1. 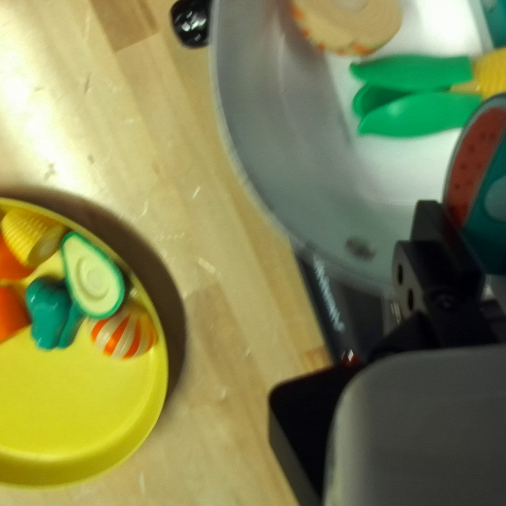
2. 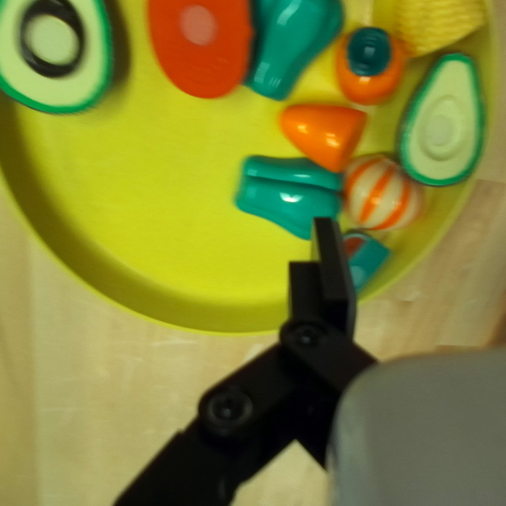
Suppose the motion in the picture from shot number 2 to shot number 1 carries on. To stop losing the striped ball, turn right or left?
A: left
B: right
A
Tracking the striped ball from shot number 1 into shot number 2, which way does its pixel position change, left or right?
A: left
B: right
B
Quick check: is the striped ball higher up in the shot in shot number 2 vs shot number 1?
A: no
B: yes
B
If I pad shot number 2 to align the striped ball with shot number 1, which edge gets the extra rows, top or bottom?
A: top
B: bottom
A
